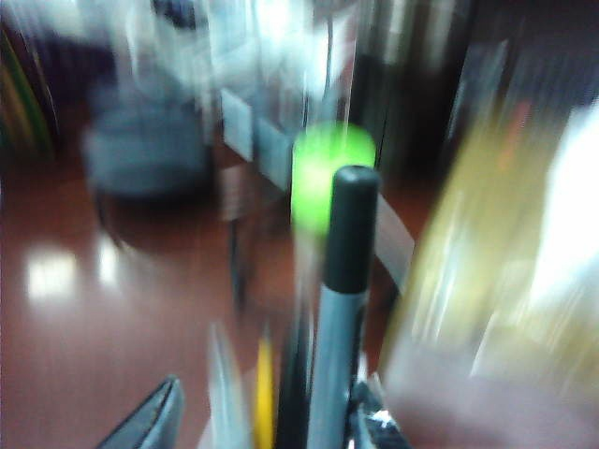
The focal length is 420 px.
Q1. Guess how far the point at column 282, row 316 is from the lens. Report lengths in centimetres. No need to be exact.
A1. 28 cm

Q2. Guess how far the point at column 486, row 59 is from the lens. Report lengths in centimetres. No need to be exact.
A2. 32 cm

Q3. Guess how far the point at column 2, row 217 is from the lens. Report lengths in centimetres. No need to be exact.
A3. 35 cm

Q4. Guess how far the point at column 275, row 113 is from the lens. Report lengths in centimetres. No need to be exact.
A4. 42 cm

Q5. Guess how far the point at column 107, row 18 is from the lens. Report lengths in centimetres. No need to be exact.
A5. 44 cm

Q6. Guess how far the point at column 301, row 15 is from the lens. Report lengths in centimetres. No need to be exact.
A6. 60 cm

